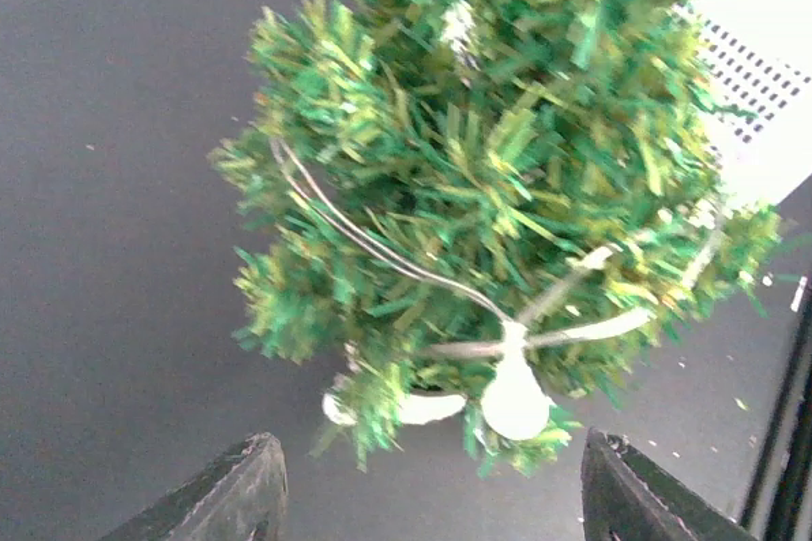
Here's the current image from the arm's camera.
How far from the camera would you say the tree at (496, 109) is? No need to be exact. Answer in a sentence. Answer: Its depth is about 14 centimetres.
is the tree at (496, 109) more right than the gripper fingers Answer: Yes.
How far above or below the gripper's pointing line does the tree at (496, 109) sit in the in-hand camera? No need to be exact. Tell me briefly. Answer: 5 centimetres up.
